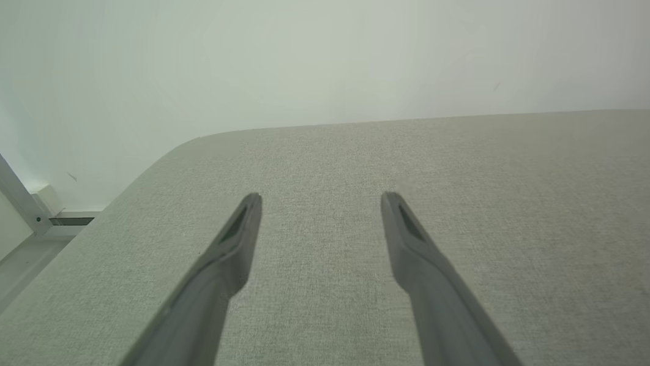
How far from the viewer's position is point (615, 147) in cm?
32.7

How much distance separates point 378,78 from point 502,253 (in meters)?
0.476

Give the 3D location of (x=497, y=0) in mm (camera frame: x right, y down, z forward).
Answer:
(308, -326, 535)

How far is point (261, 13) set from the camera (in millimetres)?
572

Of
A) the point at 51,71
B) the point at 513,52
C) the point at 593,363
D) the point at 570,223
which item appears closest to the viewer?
the point at 593,363

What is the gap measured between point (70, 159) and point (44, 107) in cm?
14.3

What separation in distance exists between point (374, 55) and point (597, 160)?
0.413 metres

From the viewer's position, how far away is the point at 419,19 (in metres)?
0.560

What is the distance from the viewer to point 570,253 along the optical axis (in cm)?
21.8

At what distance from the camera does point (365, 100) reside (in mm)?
642

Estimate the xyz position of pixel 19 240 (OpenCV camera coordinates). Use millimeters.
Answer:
(-823, 154, 741)

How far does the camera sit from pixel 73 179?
805 millimetres

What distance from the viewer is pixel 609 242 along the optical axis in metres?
0.222

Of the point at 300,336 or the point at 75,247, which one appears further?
the point at 75,247

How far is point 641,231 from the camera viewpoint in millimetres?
225

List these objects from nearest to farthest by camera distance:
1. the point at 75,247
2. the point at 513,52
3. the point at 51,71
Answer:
the point at 75,247
the point at 513,52
the point at 51,71

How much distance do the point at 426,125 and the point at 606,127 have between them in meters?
0.220

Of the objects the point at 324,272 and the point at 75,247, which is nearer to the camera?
the point at 324,272

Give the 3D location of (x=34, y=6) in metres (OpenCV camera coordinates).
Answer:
(-0.614, -0.376, 0.588)

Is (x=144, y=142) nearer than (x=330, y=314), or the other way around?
(x=330, y=314)

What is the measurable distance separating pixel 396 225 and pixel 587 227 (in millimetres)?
236

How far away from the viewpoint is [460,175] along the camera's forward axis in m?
0.307

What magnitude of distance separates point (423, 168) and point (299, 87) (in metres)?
0.397
